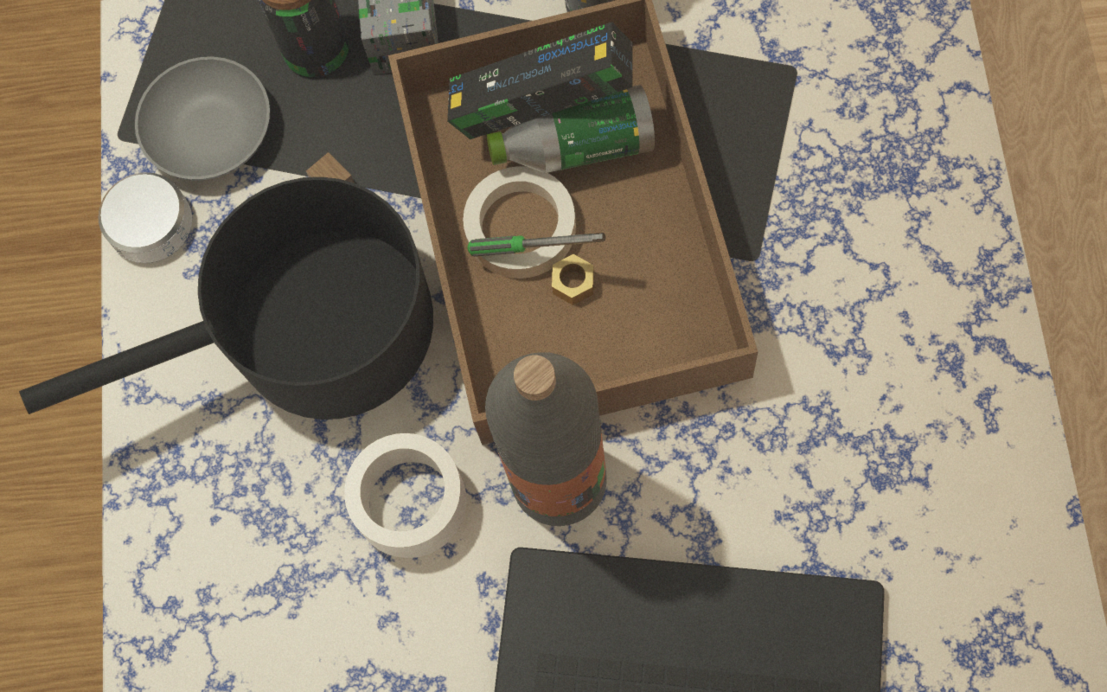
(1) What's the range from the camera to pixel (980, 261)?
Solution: around 147 cm
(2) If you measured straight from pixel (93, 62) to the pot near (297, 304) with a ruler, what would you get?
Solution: around 140 cm
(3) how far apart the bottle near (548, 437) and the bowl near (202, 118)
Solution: around 60 cm
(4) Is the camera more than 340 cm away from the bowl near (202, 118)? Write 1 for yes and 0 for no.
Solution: 0
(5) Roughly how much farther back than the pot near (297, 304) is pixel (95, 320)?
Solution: around 104 cm
